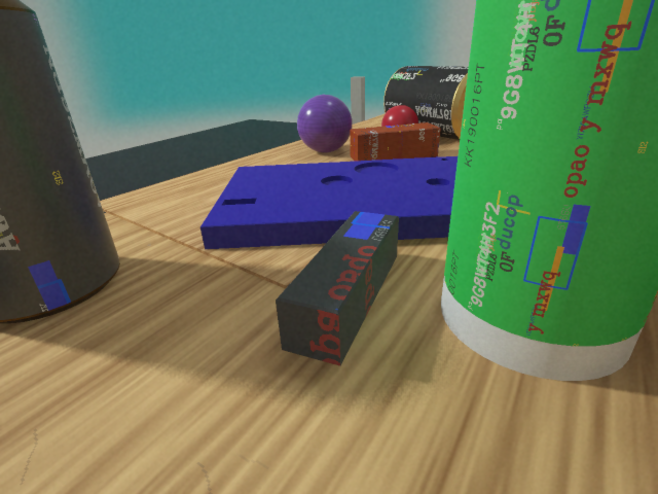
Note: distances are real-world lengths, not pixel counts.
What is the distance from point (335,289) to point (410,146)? 25.8 cm
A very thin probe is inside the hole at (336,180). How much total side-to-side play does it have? 2.3 cm
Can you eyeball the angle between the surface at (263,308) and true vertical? 90 degrees
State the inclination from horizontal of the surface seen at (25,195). 90 degrees
